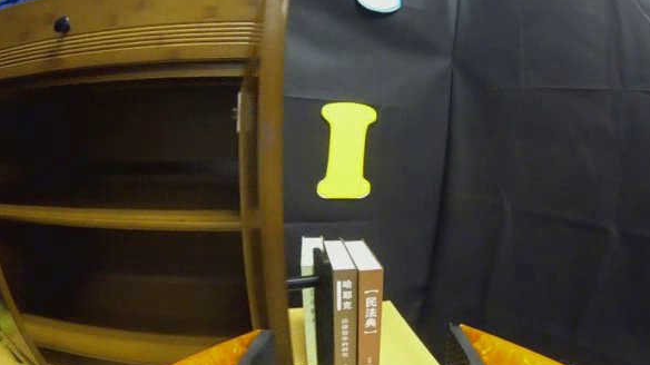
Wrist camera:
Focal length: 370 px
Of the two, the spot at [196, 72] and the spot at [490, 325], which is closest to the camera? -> the spot at [196, 72]
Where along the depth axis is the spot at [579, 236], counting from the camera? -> 75 cm
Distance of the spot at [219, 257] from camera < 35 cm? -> no
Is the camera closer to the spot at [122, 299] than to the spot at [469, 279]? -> yes
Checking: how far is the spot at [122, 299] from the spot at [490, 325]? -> 111 cm
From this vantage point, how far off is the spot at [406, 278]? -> 128 cm
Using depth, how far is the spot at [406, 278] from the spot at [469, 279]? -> 24 cm
